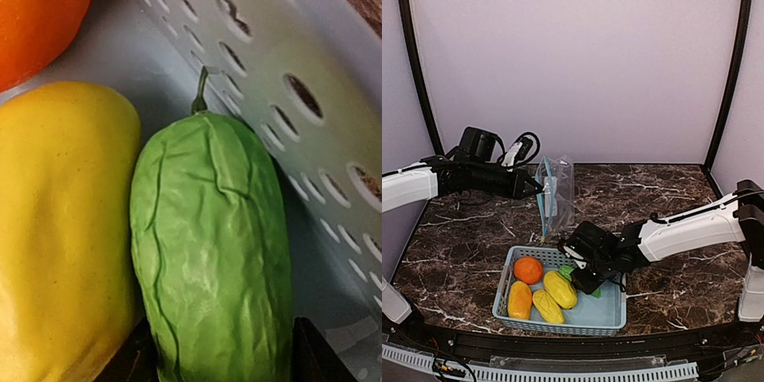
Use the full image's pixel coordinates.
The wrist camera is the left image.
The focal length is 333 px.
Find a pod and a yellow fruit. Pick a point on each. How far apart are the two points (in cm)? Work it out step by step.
Pod: at (216, 253), depth ≈ 6.8 cm
Yellow fruit: at (32, 242), depth ≈ 6.5 cm
Difference across the image ≈ 4.2 cm
Depth difference = 6.8 - 6.5 = 0.3 cm
Straight-line distance = √(difference across the image² + depth difference²) = √(4.2² + 0.3²) = 4.2 cm
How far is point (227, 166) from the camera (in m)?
0.074
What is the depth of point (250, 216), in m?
0.071
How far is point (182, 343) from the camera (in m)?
0.068
